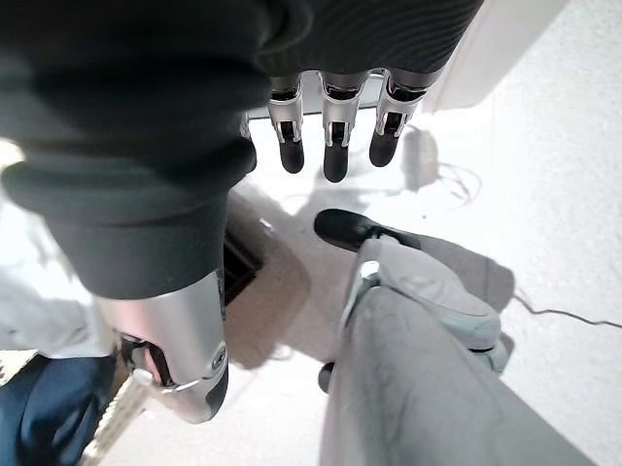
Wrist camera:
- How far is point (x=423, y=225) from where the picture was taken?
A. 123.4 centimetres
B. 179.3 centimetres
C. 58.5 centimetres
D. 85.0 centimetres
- C. 58.5 centimetres
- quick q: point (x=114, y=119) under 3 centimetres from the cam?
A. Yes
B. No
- B. No
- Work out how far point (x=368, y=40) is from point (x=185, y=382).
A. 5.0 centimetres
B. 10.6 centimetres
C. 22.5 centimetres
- B. 10.6 centimetres
